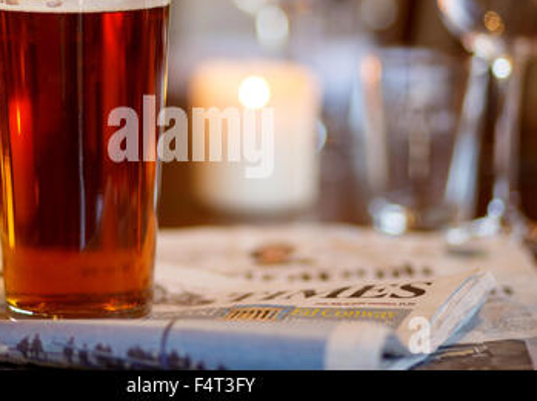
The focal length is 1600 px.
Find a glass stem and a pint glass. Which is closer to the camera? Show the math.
Glass stem: at (506, 140), depth ≈ 95.6 cm
Pint glass: at (71, 137), depth ≈ 70.2 cm
Comparison: 70.2 < 95.6
Closer: pint glass
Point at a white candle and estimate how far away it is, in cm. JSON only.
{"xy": [285, 139], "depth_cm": 102.5}
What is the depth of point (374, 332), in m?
0.627
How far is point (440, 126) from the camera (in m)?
0.981
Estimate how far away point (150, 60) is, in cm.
71.0
